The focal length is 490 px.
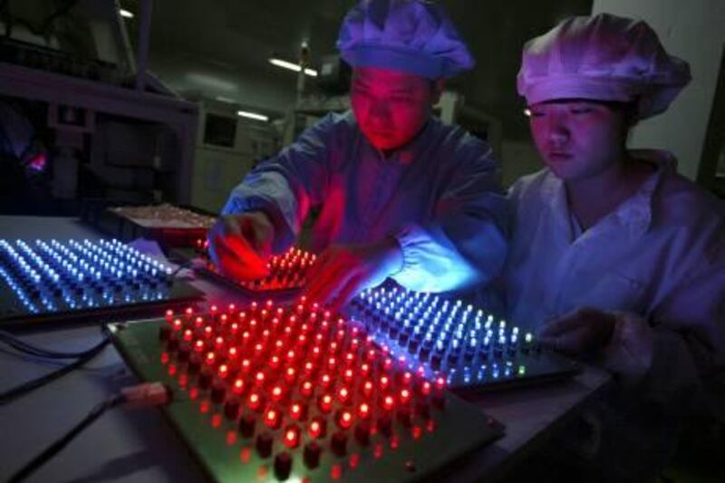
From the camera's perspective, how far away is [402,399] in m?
0.56

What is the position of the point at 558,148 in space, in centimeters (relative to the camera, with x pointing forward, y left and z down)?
(118, -48, -23)

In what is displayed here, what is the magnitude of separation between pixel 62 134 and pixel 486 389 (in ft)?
5.77

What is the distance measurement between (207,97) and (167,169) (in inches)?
189

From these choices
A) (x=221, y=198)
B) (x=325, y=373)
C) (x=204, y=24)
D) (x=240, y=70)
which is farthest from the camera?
(x=240, y=70)

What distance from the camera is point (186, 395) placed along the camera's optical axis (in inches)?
20.6

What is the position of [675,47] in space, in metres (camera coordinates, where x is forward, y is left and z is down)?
(1.92, -1.24, -0.77)

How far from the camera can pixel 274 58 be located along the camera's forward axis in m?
5.42

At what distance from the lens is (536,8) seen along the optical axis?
3.12 meters

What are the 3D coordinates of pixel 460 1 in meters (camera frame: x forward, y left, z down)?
(3.13, -0.63, -1.55)

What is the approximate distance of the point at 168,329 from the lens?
25.6 inches

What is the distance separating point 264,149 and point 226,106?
0.63 m

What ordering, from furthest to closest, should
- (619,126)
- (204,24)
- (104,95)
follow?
(204,24), (104,95), (619,126)

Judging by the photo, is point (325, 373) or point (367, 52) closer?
point (325, 373)

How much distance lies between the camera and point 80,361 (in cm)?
64

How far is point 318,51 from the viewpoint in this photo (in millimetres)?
5293

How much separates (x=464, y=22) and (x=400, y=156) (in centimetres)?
254

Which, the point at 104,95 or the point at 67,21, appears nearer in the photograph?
the point at 104,95

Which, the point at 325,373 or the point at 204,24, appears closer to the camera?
the point at 325,373

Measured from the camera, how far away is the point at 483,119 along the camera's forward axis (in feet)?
13.6

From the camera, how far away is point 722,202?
1.24 m

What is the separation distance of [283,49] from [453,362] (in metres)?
5.13

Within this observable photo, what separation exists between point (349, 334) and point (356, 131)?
961 mm
